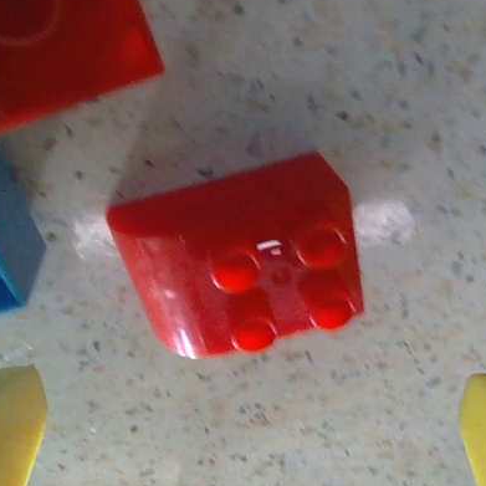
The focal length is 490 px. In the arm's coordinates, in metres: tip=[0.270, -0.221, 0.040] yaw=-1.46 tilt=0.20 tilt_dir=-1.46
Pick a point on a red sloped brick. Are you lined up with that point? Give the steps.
Red sloped brick: at (239, 257)
Where the gripper would land: (242, 361)
Gap right in the image ≈ -0.001 m
Gap up in the image ≈ 0.026 m
Image right, in the arm's axes = (cos(yaw), sin(yaw)) = (cos(-1.46), sin(-1.46)) = (0.111, -0.994)
Image up, in the arm's axes = (-sin(yaw), cos(yaw)) = (0.994, 0.111)
Move = gap right × image right + gap up × image up = -0.001 × (0.111, -0.994) + 0.026 × (0.994, 0.111) = (0.026, 0.004) m
Goal = tip + move = (0.270, -0.221) + (0.026, 0.004) = (0.296, -0.217) m
Length of the move = √(0.026² + 0.004²) = 0.026 m
Lined up (within 0.02 m)? 0.026 ≥ 0.02, so no
